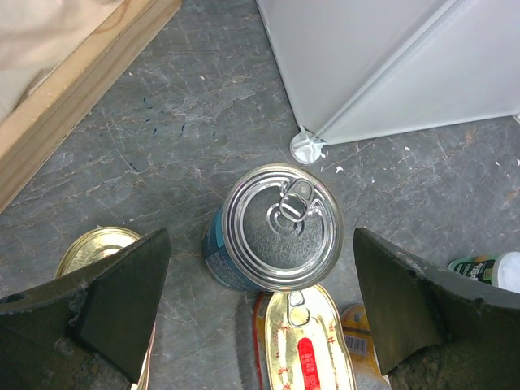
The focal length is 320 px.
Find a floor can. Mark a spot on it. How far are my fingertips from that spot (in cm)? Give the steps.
Where the fingertips would meet: pixel (259, 235), depth ~ 14.9 cm
Floor can: pixel (273, 239), depth ~ 20.7 cm
Ahead = object depth - fingertip depth = 20.7 - 14.9 = 5.8 cm
Right of the fingertips ~ 0.8 cm
Down from the fingertips ~ 1.0 cm
Total distance = sqrt(ahead**2 + right**2 + down**2) = sqrt(5.8**2 + 0.8**2 + 1.0**2) = 5.9 cm
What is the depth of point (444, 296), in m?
0.070
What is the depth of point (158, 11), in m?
0.320
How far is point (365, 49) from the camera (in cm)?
24.3
